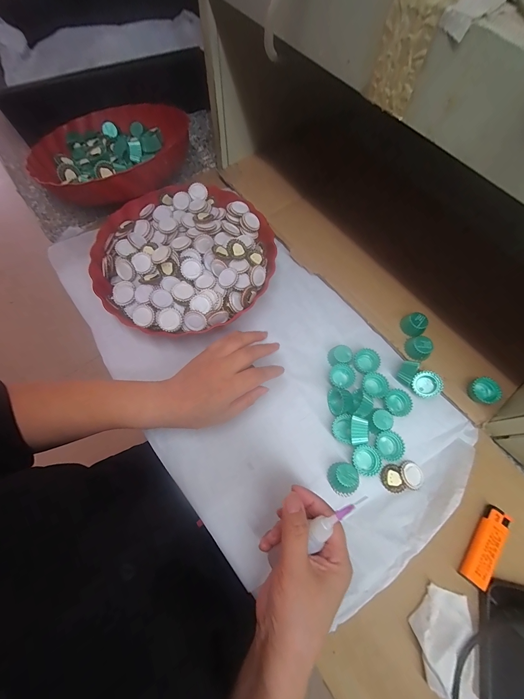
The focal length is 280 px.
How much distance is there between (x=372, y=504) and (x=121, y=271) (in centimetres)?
41.7

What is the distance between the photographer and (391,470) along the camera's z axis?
317 mm

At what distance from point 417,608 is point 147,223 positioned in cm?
55.7

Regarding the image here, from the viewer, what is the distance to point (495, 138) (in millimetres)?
189

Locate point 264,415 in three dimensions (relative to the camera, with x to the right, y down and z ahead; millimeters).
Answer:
(3, 80, 338)

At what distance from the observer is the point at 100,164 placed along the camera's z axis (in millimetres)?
431

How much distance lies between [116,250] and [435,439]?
474mm

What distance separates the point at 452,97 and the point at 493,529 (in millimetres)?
393

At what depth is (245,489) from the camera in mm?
314

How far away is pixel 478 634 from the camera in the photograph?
0.268 m

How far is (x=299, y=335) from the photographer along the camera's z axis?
381 millimetres

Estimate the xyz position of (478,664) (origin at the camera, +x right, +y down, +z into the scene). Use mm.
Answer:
(205, 298, 265)

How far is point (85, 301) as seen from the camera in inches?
15.60

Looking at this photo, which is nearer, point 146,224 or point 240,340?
point 240,340

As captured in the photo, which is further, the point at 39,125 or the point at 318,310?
the point at 39,125

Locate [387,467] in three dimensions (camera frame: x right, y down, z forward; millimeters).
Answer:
(144, 135, 320)

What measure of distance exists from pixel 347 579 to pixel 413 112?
37.0cm

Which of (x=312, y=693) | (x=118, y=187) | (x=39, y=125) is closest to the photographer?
(x=118, y=187)

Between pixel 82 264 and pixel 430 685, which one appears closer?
pixel 430 685

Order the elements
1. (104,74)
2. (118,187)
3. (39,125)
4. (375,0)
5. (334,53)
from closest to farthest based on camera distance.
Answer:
(375,0), (334,53), (118,187), (104,74), (39,125)

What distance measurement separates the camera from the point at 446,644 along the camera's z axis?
25.8cm

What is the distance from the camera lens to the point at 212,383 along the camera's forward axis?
28.3cm

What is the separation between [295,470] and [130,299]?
292 millimetres
